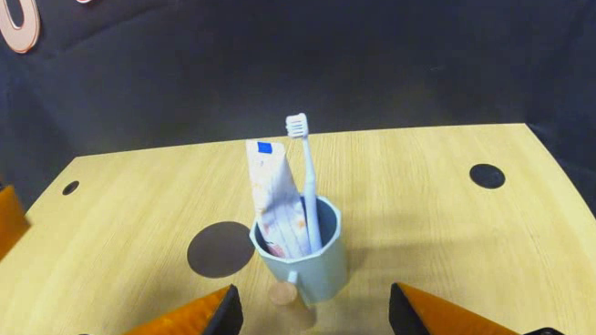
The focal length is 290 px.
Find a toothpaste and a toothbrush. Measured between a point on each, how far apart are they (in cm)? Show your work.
Toothpaste: pixel (280, 210), depth ≈ 24.6 cm
Toothbrush: pixel (295, 121), depth ≈ 23.4 cm
Difference across the image ≈ 8.5 cm
Depth difference = 24.6 − 23.4 = 1.2 cm
Total distance = √(difference across the image² + depth difference²) = √(8.5² + 1.2²) = 8.6 cm
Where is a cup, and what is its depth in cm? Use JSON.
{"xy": [320, 269], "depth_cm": 22.6}
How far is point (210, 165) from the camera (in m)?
0.501
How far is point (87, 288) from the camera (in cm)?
30.9
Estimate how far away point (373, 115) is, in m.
0.458
